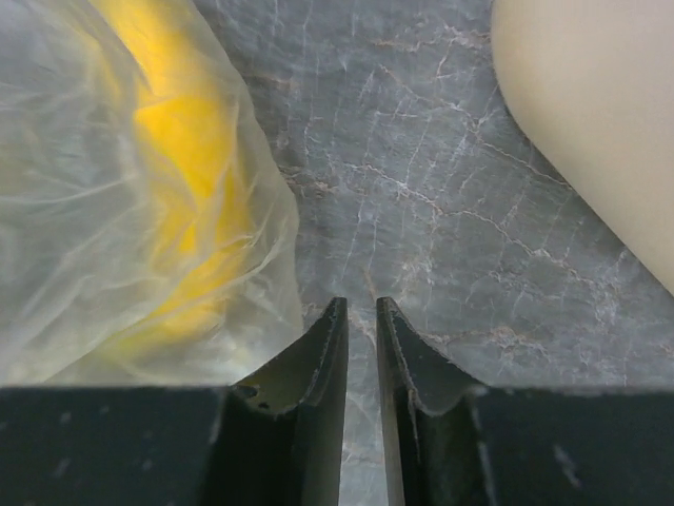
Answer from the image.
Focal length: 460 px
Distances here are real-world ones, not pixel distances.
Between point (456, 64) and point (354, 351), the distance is 5.2 inches.
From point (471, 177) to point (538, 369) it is 3.7 inches.
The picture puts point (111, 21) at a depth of 7.3 inches.
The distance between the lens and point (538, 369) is 7.9 inches.
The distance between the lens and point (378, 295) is 7.9 inches.
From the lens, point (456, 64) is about 7.4 inches away.
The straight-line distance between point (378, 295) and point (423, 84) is 3.6 inches.
